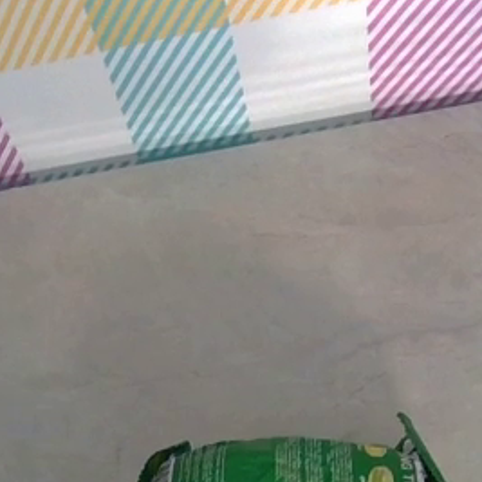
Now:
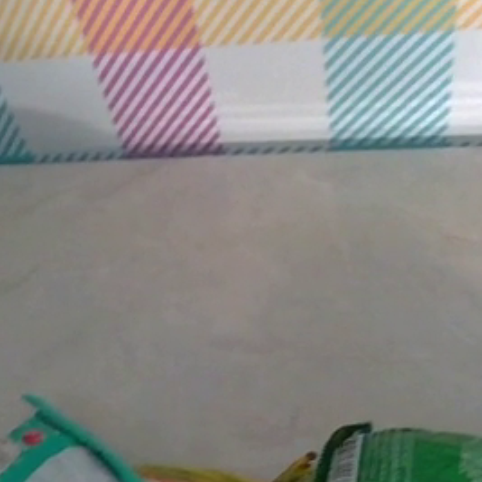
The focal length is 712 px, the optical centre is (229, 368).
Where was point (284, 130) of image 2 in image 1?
[88, 150]
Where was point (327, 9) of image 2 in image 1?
[97, 21]
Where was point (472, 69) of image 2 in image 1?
[257, 62]
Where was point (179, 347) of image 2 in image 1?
out of view
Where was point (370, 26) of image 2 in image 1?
[145, 32]
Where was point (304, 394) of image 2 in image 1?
[127, 422]
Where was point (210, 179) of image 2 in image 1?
[17, 212]
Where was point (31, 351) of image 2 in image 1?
out of view
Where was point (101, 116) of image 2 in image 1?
out of view
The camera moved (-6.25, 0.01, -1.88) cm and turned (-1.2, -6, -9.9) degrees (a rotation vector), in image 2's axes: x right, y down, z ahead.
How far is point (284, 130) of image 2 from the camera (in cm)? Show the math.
Same point in image 1: (88, 150)
Lens distortion: small
With the camera's turn undone = (88, 150) rotated by (1.2, 6, 9.9) degrees = (204, 122)
Parallax in x = 204 - 284 = -80 px
Pixels from centre = 204 - 229 = -25 px
Depth = (focal length * move right - pixels from centre * move ahead) / parallax = (712 * (-6.25) - (-25) * (-1.88)) / (-80) = (-4450 - 47) / (-80) = -4497 / (-80) = 56.2 cm
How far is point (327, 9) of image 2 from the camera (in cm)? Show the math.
Same point in image 1: (97, 21)
Lens distortion: small
With the camera's turn undone = (97, 21) rotated by (1.2, 6, 9.9) degrees = (234, -5)
Parallax in x = 234 - 327 = -93 px
Pixels from centre = 234 - 229 = 5 px
Depth = (focal length * move right - pixels from centre * move ahead) / parallax = (712 * (-6.25) - 5 * (-1.88)) / (-93) = (-4450 - (-9.4)) / (-93) = -4440.6 / (-93) = 47.7 cm
